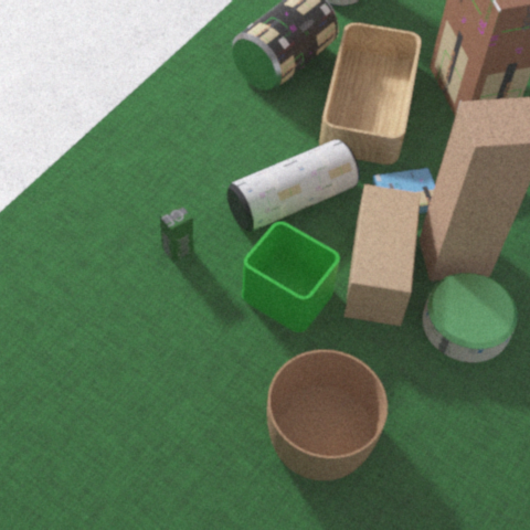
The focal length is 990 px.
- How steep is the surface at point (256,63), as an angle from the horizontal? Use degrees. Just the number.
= 90
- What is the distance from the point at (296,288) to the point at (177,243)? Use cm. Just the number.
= 12.7
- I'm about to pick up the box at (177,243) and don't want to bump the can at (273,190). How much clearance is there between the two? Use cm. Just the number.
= 5.5
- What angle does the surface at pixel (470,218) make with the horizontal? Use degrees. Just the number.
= 90
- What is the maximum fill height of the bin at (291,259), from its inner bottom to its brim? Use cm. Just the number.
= 5.9
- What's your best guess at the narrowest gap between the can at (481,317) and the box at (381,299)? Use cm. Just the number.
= 2.0
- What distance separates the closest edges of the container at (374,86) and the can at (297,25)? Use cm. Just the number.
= 0.6
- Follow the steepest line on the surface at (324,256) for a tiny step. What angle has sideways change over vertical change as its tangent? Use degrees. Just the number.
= 0
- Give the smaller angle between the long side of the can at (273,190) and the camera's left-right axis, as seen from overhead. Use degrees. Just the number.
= 30
